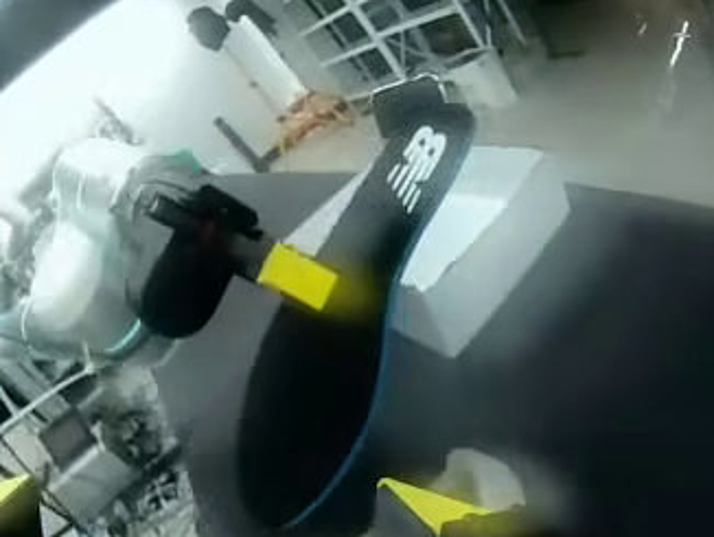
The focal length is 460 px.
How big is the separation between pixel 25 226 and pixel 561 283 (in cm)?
149.2

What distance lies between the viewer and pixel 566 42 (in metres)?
3.384

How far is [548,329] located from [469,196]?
196mm

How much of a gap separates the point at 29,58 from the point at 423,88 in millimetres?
4158

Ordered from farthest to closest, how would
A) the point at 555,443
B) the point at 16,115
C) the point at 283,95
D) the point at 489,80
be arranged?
the point at 283,95 → the point at 16,115 → the point at 489,80 → the point at 555,443

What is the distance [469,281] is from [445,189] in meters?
0.292

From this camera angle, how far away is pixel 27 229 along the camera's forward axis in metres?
1.225

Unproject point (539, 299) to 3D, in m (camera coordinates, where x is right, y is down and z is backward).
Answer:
(0.221, 0.030, -0.521)

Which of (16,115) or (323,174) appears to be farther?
(16,115)

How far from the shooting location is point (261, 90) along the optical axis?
4.920 metres

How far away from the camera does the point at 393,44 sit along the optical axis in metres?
4.270

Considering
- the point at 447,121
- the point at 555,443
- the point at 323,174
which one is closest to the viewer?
the point at 447,121

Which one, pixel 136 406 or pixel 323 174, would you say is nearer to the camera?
pixel 323 174

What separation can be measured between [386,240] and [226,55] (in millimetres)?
5146

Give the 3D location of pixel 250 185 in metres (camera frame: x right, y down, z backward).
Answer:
(-0.392, -0.319, -1.708)

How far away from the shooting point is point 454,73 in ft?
10.163

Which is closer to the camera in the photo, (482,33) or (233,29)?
(482,33)

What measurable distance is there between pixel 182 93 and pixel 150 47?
0.636m

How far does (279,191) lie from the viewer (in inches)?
56.22

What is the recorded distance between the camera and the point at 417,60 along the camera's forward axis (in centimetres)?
440.9

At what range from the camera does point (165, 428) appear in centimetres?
193.2

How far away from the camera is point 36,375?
1.773m

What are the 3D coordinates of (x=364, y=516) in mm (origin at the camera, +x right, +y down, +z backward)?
(20, 236, -407)
